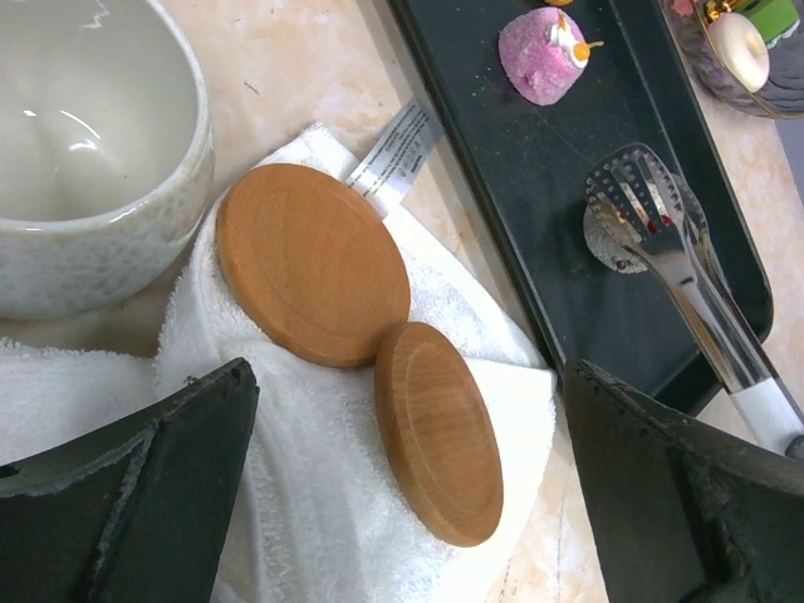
### What's the sideways correction so the jaws line up with the black tray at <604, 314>?
right: 0.123 m

### What's the sideways correction so the jaws line up with the mug?
left: 0.129 m

### What's the sideways correction so the jaws line up with the towel at <331, 540>?
left: 0.021 m

### What's the forward offset of the black tray from the fingertips along the tool axis?
0.133 m

